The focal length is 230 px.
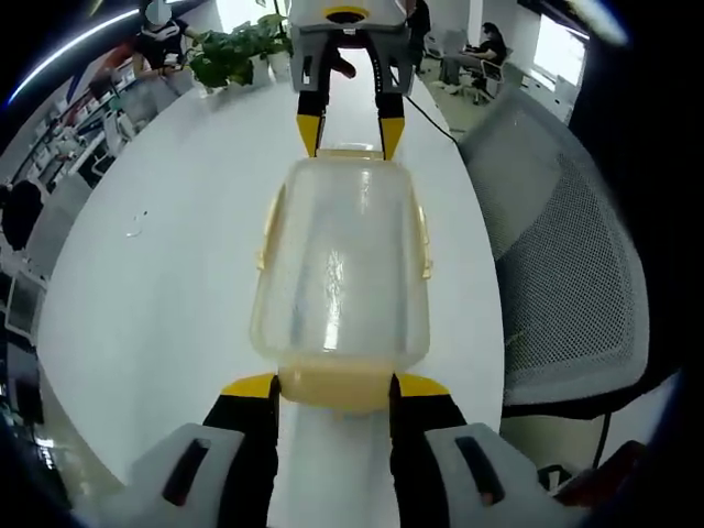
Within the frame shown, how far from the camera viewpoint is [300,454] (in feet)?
0.55

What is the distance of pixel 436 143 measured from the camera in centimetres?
36.6

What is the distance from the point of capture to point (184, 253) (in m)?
0.28

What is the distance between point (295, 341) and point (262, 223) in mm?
209

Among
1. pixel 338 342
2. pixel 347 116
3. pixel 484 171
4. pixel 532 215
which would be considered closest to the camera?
pixel 338 342

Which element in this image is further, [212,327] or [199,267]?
[199,267]

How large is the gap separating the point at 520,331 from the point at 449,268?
0.12m

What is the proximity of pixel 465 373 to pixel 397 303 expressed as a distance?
5.53 inches

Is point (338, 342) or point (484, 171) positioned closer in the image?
point (338, 342)

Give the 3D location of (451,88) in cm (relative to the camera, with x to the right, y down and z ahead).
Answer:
(136.2, -225.7, 207.8)

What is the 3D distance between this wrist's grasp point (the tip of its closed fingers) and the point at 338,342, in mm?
8

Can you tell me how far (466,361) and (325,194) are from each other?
0.21 m

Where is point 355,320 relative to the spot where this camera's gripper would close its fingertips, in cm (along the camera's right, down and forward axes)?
(0.9, -2.0, 0.6)

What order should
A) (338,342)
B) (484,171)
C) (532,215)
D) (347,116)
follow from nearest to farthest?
(338,342) → (532,215) → (484,171) → (347,116)

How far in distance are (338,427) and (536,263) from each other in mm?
286

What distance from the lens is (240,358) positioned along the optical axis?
0.21 metres

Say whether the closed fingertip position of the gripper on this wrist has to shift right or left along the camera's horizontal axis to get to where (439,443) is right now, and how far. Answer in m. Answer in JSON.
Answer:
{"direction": "right", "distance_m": 0.031}

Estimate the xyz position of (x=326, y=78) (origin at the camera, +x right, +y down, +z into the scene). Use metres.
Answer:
(-0.015, -0.153, 0.145)

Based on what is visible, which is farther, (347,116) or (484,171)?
(347,116)

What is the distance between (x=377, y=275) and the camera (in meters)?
0.14

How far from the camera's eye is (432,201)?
0.30 m

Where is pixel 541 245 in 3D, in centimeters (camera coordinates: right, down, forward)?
(24.2, -2.5, 20.8)

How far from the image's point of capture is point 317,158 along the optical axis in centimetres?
19.0

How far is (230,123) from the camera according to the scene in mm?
454

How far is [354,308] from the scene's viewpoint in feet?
0.44

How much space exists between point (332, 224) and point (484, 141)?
35.7cm

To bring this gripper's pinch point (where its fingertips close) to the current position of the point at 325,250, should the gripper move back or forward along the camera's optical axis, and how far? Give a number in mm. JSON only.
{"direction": "forward", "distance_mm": 26}
